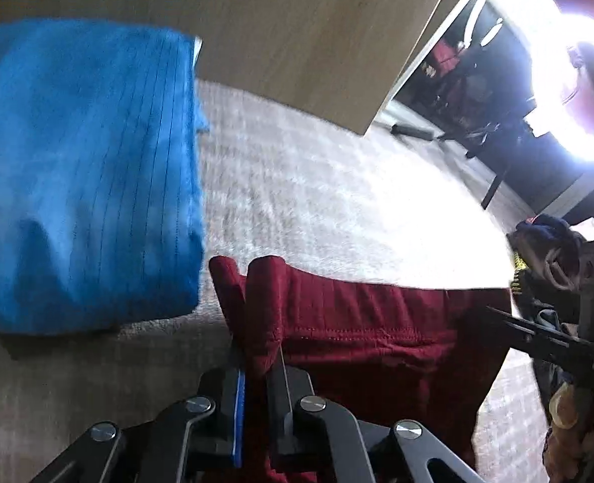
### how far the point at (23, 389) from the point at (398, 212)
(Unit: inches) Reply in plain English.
Measured in 3D, the distance from the point at (23, 389) to the point at (398, 212) is 12.4 inches.

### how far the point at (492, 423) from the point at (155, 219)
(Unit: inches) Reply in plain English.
Measured in 3D, the distance from the point at (492, 423) to the point at (155, 219) is 11.8 inches.

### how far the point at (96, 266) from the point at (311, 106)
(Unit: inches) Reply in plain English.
Measured in 3D, the distance from the point at (96, 266) to the point at (311, 106) is 12.4 inches.

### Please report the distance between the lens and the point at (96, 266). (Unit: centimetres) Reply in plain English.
In this image, the depth of the point at (96, 266) is roughly 7.7 centimetres.

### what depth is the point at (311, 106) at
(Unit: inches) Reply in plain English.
The distance between the lens and the point at (311, 106) is 13.2 inches.

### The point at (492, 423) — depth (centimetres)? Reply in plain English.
Along the camera's viewing axis, the point at (492, 423) is 19.8 centimetres out.

